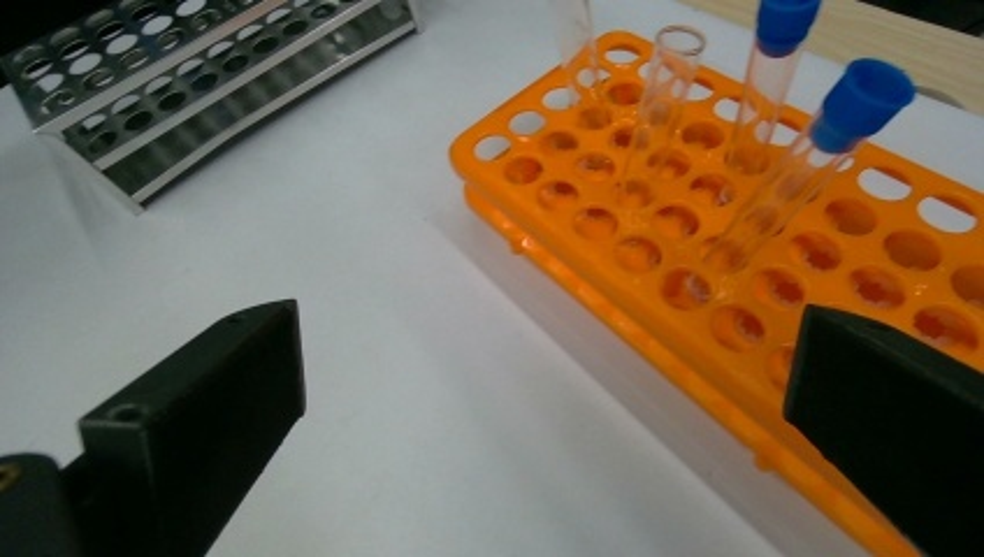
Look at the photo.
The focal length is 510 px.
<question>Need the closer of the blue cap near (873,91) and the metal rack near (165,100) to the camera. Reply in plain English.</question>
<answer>That's the blue cap.</answer>
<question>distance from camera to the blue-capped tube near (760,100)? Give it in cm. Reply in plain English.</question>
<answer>17.2 cm.</answer>
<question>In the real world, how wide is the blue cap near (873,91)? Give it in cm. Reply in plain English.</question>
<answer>Something like 1.5 cm.</answer>
